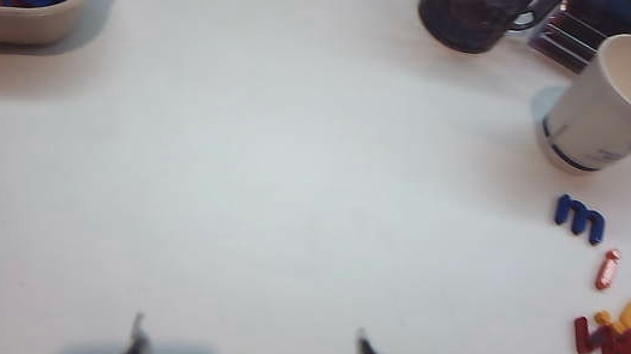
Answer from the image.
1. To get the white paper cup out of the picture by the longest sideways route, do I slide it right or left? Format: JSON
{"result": "left"}
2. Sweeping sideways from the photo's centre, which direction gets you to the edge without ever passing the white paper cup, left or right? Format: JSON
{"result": "left"}
